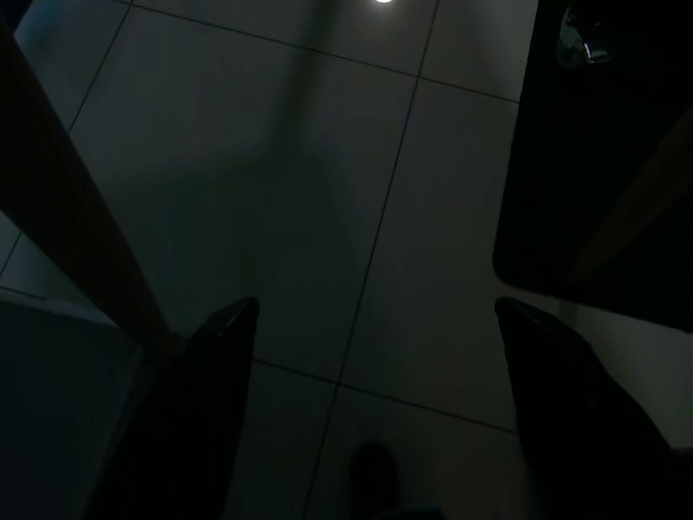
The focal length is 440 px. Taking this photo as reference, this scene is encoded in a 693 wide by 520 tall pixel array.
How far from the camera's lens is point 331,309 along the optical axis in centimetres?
69.1

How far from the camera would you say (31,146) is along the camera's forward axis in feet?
0.73

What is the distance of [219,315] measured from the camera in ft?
0.33

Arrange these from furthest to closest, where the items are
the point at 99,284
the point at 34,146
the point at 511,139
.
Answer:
the point at 511,139 > the point at 99,284 > the point at 34,146

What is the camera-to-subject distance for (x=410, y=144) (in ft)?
2.57

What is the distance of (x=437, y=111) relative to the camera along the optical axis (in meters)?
0.81

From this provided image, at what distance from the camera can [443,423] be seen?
0.65 meters

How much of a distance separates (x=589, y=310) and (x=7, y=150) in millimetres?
751

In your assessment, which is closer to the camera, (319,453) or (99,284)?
(99,284)

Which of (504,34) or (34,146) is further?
(504,34)

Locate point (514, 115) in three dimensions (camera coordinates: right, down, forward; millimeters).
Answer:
(301, -263, 805)

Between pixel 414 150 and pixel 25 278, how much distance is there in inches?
26.49

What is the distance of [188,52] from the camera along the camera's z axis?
0.83 meters

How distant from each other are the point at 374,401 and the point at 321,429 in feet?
0.28

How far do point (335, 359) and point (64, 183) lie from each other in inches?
18.82

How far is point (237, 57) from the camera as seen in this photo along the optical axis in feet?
2.72

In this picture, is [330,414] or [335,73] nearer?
[330,414]

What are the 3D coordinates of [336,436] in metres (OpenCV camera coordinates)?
(-0.020, 0.255, 0.636)

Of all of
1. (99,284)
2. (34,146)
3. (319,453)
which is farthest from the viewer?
(319,453)

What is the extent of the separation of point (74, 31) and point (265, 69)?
0.37 m

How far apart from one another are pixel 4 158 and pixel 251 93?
2.125ft

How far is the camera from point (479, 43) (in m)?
0.85

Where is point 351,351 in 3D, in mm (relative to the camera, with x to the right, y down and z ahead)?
(1, 140, 671)
